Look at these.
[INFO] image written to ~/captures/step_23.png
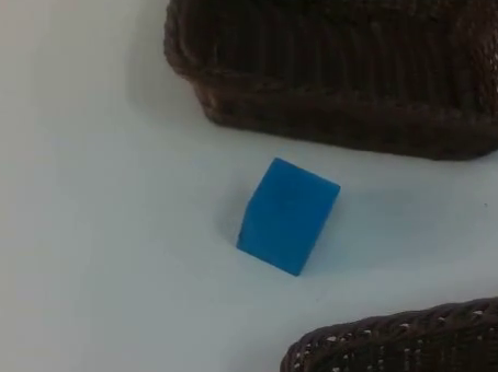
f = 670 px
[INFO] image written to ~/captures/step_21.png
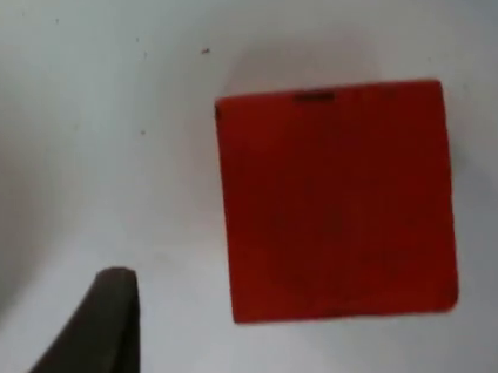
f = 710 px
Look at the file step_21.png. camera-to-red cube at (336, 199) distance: 0.158 m
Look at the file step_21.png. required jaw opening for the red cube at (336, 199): 0.050 m
